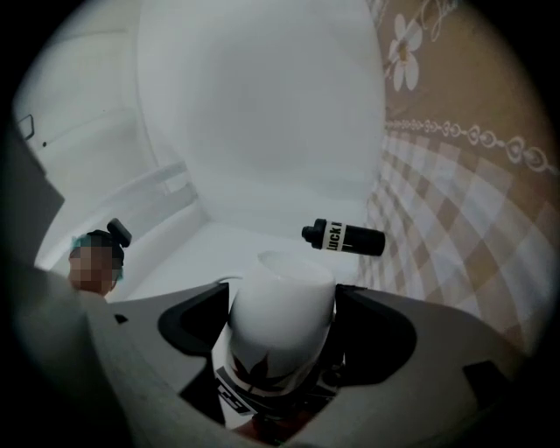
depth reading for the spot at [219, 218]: 939 millimeters
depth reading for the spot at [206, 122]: 516 millimeters
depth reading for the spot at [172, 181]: 800 millimeters
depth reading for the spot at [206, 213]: 975 millimeters
